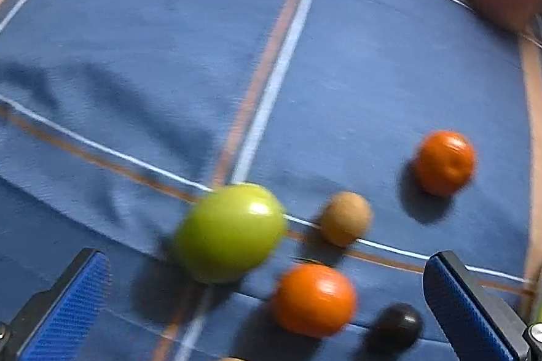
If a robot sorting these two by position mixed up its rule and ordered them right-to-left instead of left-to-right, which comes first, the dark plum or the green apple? the dark plum
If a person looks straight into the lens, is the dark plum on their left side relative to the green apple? yes
